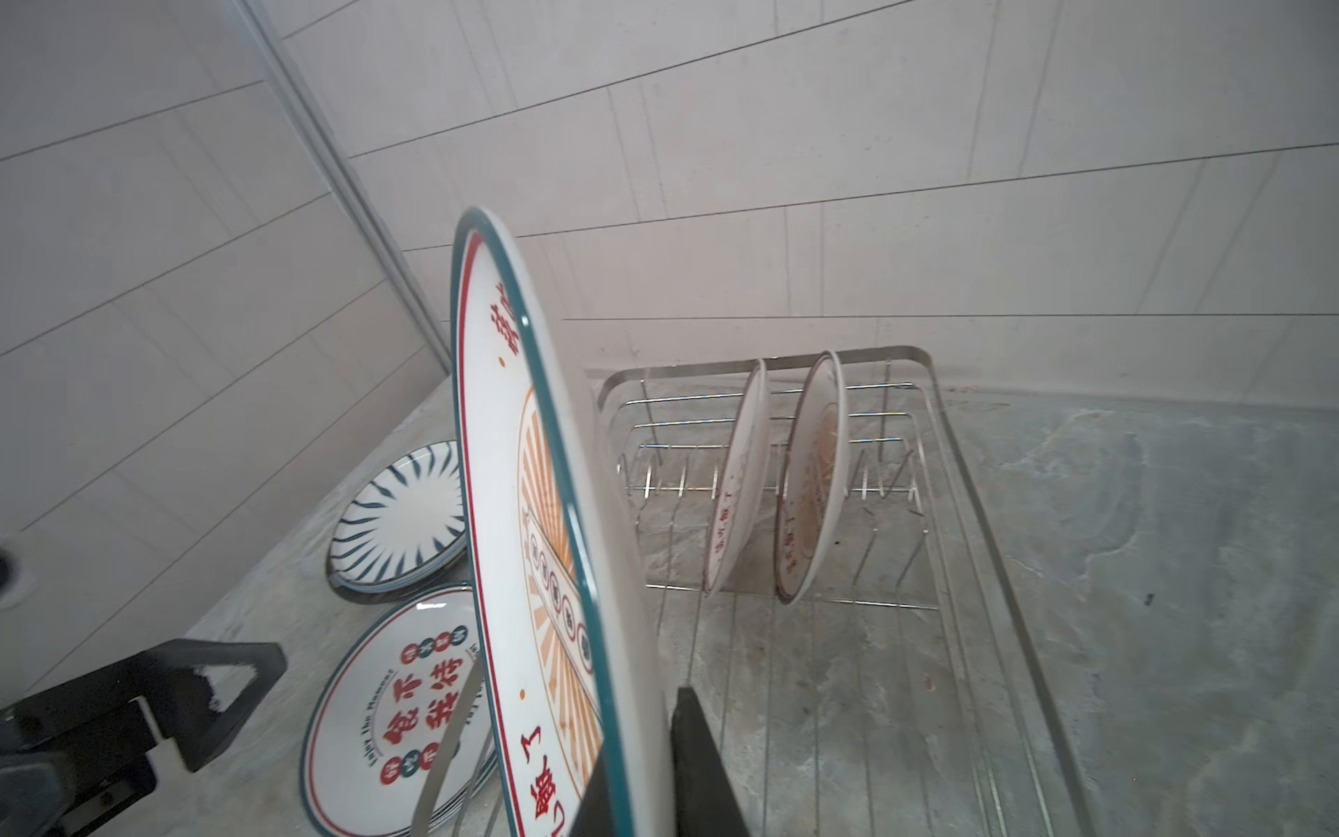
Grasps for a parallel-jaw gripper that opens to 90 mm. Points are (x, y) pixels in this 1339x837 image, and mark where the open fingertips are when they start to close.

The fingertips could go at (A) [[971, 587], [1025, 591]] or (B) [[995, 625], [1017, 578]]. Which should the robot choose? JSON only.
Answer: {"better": "A", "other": "slips"}

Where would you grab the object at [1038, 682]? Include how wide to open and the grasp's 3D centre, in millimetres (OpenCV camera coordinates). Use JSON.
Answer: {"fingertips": [[969, 576], [1016, 573]], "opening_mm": 32, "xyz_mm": [272, 90, 365]}

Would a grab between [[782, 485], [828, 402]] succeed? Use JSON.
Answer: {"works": false, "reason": "finger_hits_object"}

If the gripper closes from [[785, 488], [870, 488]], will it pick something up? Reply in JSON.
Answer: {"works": false, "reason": "off_balance"}

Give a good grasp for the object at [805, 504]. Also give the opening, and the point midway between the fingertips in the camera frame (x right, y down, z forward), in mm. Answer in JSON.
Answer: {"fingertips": [[746, 448], [870, 432]], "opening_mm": 81, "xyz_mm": [110, -6, 317]}

